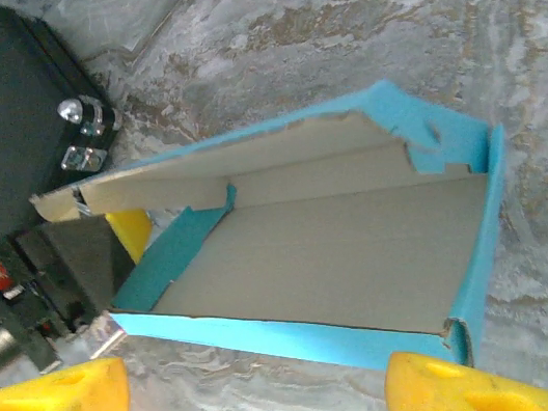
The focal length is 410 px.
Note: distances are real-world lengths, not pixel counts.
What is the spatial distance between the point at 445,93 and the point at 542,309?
0.432 ft

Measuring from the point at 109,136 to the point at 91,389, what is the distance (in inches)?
14.24

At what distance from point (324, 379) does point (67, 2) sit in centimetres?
48.6

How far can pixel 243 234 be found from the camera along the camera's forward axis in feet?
0.85

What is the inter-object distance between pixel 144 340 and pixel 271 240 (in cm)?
23.0

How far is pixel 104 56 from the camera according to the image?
42.6 centimetres

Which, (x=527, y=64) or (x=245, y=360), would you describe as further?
(x=245, y=360)

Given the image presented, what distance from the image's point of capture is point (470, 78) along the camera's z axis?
240 mm

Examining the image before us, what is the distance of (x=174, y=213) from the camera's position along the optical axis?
0.37 meters

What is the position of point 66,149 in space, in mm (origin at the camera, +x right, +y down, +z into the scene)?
(-195, -52, 372)

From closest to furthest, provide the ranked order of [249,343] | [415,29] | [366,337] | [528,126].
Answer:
1. [366,337]
2. [249,343]
3. [528,126]
4. [415,29]

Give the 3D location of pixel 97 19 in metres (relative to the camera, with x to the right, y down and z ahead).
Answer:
(-0.191, -0.201, 0.432)

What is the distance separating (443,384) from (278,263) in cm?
14.4

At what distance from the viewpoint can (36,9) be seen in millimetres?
506

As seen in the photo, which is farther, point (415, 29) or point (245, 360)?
point (245, 360)

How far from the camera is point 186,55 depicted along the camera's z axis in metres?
0.36

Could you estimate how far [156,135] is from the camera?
0.38m

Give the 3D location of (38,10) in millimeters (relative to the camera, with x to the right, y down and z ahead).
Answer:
(-298, -247, 505)

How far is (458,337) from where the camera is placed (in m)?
0.12

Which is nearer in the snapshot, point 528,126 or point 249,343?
point 249,343

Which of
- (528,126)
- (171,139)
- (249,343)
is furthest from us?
(171,139)

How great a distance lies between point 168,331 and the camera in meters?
0.20

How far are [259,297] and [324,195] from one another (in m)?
0.09
